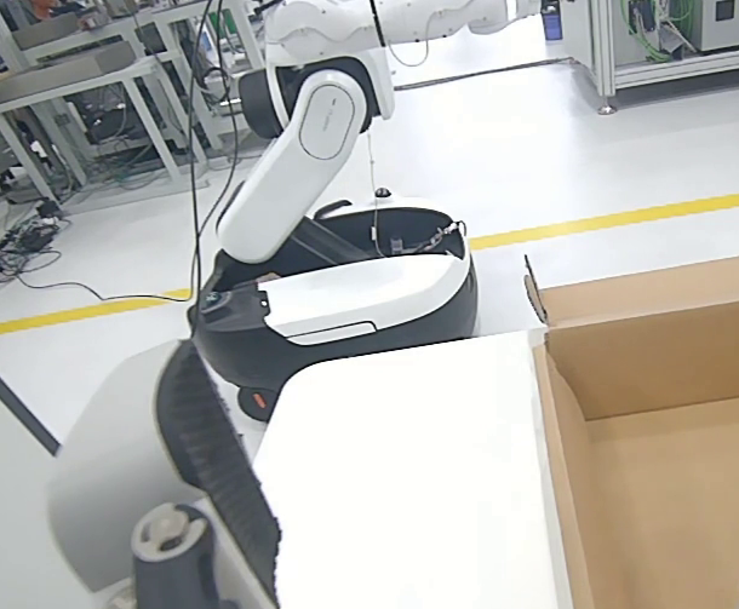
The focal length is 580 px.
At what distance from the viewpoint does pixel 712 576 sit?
24.0cm

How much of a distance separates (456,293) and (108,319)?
5.119 ft

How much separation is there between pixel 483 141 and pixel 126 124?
2324 mm

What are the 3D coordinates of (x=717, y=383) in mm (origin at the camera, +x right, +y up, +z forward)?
(219, -48, 331)

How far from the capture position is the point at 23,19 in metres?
4.071

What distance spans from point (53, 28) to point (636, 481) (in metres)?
4.355

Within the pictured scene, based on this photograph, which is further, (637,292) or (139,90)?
(139,90)

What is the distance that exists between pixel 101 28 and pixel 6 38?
57.8cm

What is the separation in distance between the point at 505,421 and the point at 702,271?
30.5 cm

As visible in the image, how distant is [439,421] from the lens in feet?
1.323

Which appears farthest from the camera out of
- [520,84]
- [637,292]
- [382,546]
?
[520,84]

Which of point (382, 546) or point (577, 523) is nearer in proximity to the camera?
point (577, 523)

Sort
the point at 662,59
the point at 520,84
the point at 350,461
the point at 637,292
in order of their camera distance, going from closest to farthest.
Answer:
the point at 350,461 → the point at 637,292 → the point at 662,59 → the point at 520,84

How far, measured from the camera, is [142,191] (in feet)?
11.603

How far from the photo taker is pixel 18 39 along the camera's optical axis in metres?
3.867

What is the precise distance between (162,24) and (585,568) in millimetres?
3877

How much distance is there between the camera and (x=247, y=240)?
146.3 centimetres

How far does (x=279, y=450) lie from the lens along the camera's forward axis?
1.397ft

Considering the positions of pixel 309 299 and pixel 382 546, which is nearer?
pixel 382 546

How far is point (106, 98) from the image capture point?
3.953 meters

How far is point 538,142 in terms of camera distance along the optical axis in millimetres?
2716

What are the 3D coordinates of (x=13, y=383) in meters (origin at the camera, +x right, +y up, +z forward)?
(-1.229, -0.281, 2.238)

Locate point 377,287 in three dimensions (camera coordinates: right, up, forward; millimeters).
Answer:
(20, 38, 1378)
